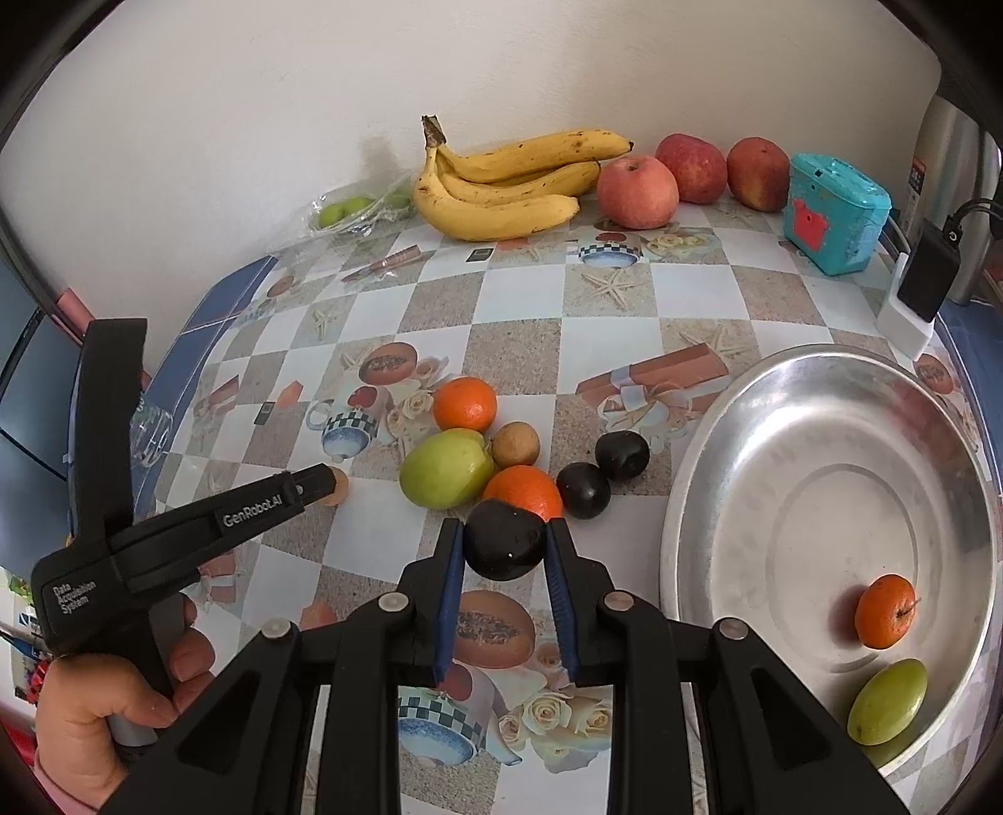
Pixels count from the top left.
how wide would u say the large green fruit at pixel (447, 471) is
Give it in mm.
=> 49
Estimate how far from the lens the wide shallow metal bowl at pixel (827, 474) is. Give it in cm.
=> 15.2
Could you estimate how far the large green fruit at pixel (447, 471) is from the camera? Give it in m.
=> 0.182
